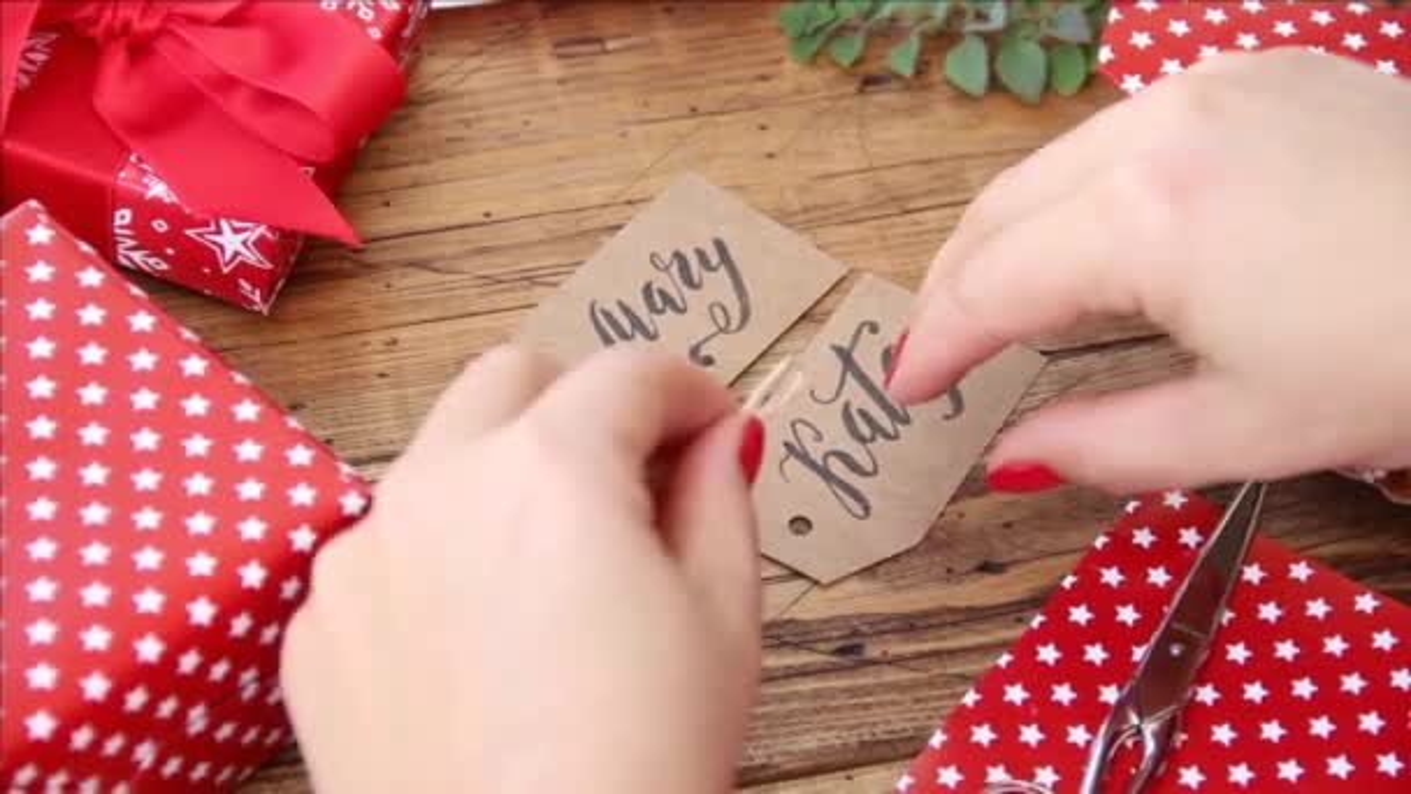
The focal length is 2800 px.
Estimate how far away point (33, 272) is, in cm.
55.6
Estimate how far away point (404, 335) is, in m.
0.630
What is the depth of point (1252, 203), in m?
0.524
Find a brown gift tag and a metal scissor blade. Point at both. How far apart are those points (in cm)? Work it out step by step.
Brown gift tag: at (688, 284), depth ≈ 63.7 cm
Metal scissor blade: at (1196, 611), depth ≈ 58.2 cm
Difference in the image plane ≈ 12.7 cm
Depth difference = 63.7 - 58.2 = 5.5 cm
Straight-line distance = sqrt(difference in the image plane^2 + depth difference^2) = sqrt(12.7^2 + 5.5^2) = 13.8 cm
